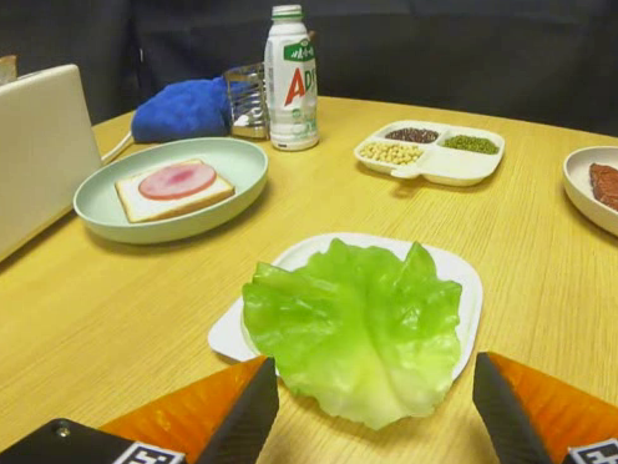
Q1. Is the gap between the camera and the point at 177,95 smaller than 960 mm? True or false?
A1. true

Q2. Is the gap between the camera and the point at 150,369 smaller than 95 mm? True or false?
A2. false

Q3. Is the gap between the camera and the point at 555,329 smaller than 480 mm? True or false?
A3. true

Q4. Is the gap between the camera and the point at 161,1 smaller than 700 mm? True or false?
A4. false

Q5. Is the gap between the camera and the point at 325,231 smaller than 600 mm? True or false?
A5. true

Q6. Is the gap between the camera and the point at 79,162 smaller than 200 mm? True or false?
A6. false

